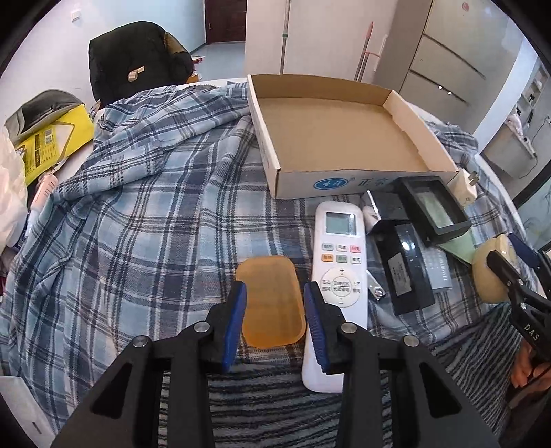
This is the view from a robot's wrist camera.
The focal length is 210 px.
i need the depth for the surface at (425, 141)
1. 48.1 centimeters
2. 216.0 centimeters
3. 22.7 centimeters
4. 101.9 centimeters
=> 3. 22.7 centimeters
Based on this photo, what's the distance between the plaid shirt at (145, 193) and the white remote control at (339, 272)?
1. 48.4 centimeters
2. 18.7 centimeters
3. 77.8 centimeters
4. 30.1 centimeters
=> 2. 18.7 centimeters
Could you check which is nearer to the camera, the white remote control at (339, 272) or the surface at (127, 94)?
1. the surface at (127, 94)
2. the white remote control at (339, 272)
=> 2. the white remote control at (339, 272)
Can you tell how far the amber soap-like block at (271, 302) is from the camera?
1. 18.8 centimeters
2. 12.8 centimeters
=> 2. 12.8 centimeters
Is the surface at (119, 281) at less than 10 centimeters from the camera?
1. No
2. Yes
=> 1. No
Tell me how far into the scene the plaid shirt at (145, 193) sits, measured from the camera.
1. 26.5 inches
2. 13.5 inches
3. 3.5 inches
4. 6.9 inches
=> 4. 6.9 inches
